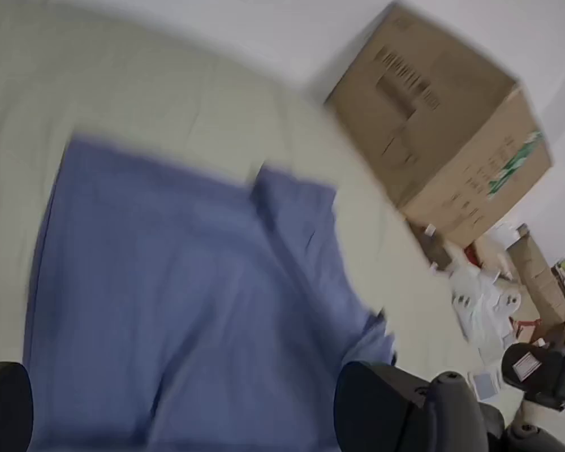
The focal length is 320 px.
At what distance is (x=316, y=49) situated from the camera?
1.07 metres

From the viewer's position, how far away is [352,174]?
0.86 metres

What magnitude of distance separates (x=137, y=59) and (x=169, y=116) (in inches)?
9.14

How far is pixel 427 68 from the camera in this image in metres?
0.86

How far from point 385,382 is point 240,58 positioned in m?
1.13

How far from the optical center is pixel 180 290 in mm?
322

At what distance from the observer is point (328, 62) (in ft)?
3.69

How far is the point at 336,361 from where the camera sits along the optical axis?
39.0 cm

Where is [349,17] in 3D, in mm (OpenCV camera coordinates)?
(290, -726, 1006)

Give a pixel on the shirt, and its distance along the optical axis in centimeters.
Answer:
(186, 333), 29.6 centimeters

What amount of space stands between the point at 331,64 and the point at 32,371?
126.1 centimetres

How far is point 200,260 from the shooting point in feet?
1.20

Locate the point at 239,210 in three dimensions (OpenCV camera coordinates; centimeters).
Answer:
(-6.2, -2.3, 46.4)

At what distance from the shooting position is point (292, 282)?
439 mm

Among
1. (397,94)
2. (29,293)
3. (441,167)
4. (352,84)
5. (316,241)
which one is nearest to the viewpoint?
(29,293)

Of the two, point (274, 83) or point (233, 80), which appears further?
point (274, 83)

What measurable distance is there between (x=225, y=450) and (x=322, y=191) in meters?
0.49

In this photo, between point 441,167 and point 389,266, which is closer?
point 389,266
